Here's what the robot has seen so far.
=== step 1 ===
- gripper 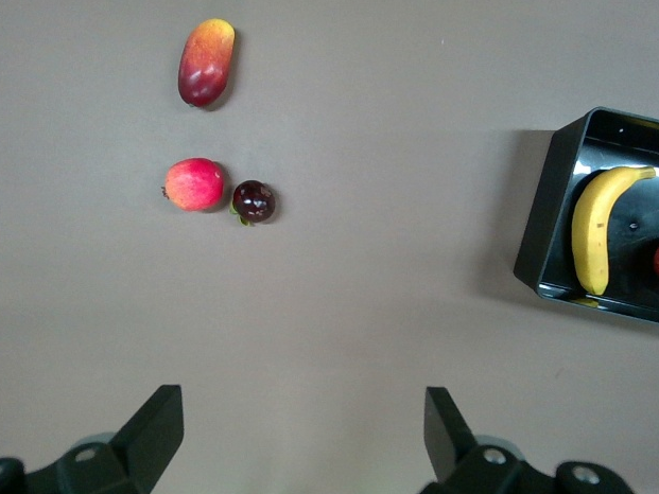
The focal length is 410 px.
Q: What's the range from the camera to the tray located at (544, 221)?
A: About 54.4 centimetres.
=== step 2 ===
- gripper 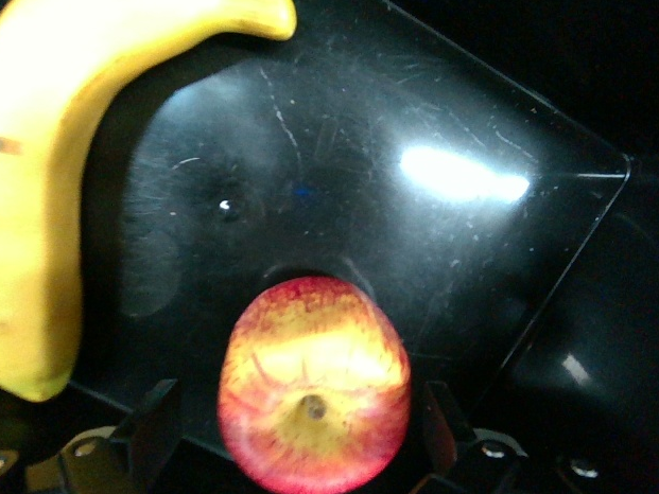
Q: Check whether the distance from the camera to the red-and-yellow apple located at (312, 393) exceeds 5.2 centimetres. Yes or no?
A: yes
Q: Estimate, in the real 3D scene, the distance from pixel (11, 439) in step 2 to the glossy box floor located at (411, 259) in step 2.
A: That's roughly 17.8 centimetres.
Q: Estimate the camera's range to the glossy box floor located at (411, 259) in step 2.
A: The camera is 18.4 centimetres from the glossy box floor located at (411, 259) in step 2.
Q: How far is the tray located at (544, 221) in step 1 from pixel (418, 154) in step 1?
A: About 19.4 centimetres apart.
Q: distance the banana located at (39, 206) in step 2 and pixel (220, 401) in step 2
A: Around 9.2 centimetres, point to point.
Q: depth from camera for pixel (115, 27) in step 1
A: 60.2 centimetres or so.
